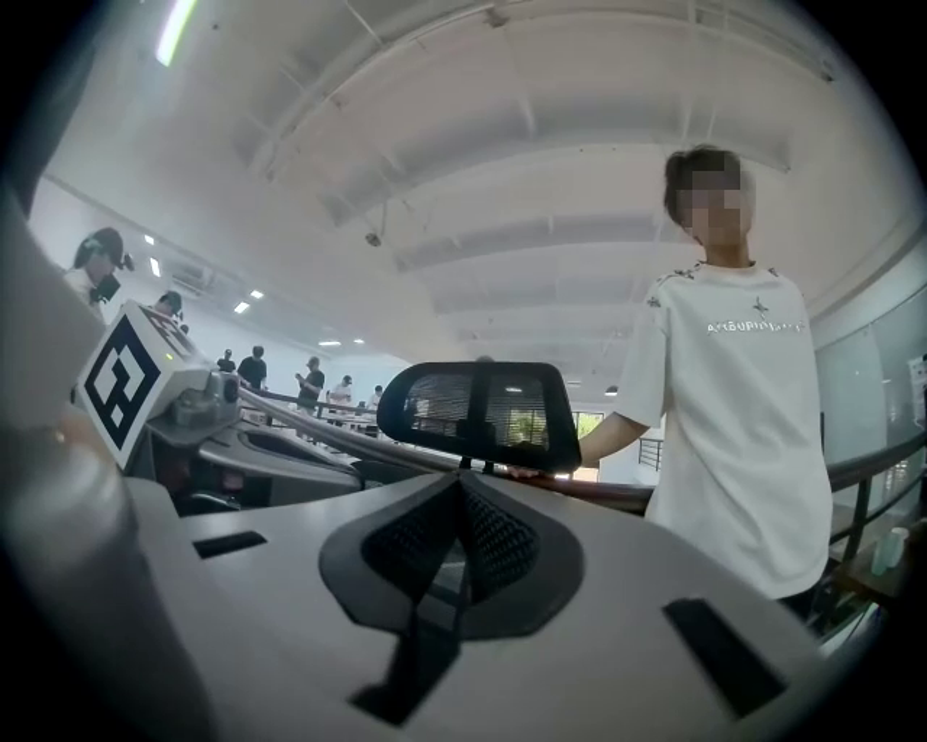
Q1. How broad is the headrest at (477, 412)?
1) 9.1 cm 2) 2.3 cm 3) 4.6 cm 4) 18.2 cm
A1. 4)

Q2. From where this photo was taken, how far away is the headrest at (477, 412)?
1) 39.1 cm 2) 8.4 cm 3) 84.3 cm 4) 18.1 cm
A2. 1)

